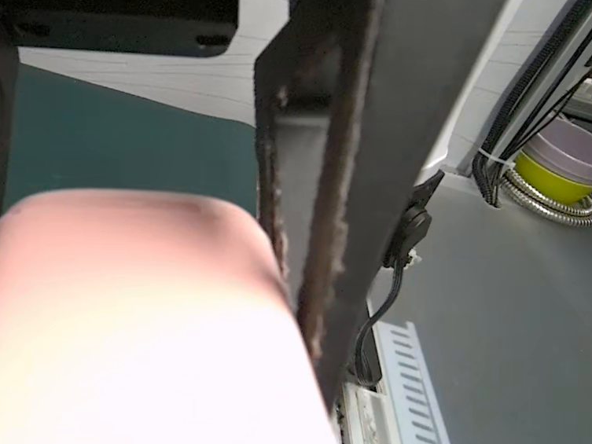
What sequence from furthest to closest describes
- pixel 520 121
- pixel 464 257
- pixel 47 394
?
1. pixel 520 121
2. pixel 464 257
3. pixel 47 394

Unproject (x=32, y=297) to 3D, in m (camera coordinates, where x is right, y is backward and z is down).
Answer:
(-0.038, -0.069, 0.010)

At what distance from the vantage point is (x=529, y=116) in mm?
757

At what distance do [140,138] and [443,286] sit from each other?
0.355 m

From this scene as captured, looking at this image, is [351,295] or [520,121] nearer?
[351,295]

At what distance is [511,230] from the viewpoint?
752 mm

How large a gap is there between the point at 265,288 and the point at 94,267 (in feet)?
0.088

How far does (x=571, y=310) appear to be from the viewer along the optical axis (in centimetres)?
66.2

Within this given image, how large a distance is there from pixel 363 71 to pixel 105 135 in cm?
55.3

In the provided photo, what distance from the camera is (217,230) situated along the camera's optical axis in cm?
9.1

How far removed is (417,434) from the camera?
17.60 inches

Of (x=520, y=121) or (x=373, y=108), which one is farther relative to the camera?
(x=520, y=121)

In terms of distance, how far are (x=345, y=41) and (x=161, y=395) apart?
51 mm

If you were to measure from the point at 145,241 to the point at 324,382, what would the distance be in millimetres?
35

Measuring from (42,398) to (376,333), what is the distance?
1.537ft

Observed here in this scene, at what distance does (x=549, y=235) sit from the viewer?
0.779 metres

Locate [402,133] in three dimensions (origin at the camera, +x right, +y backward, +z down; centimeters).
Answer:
(1.3, -8.0, -1.1)

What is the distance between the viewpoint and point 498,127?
774 mm

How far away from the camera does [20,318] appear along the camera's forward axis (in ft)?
0.216

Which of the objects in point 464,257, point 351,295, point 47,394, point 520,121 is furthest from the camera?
point 520,121

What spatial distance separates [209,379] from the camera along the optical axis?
6.7cm

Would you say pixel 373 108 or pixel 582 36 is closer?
pixel 373 108

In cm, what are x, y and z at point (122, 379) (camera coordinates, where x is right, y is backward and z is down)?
(-2.2, -6.3, 1.8)
